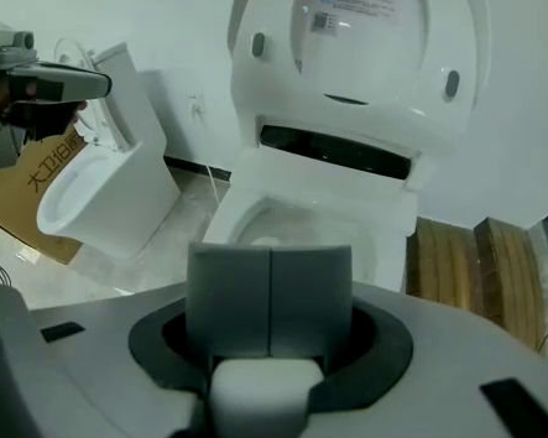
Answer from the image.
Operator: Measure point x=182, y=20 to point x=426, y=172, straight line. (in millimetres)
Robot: Just about 728 mm.
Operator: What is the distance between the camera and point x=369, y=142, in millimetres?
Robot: About 298 mm from the camera.
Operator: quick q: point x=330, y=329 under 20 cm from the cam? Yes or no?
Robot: yes
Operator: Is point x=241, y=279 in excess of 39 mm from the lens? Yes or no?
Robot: yes
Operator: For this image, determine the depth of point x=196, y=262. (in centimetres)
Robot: About 7.1 cm from the camera.
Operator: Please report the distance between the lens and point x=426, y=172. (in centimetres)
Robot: About 27.9 cm.
